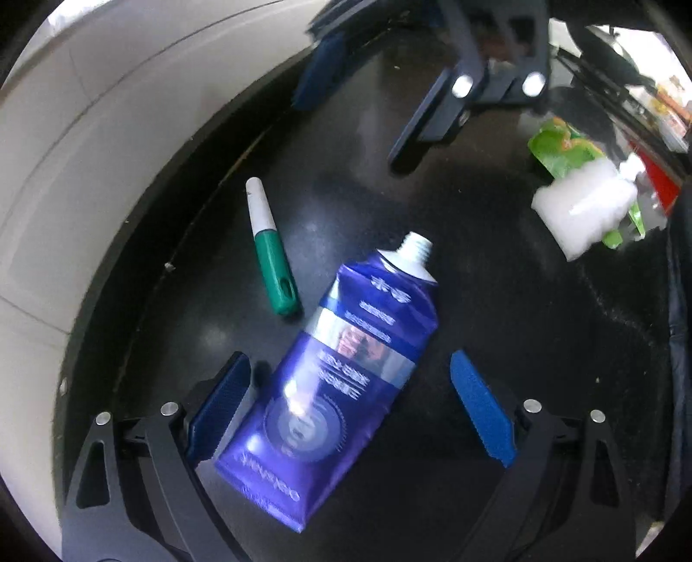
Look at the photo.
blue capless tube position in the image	column 341, row 372
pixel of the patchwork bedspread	Not found
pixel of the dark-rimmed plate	Not in view
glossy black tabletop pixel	column 497, row 268
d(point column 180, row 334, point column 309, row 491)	0.111 m
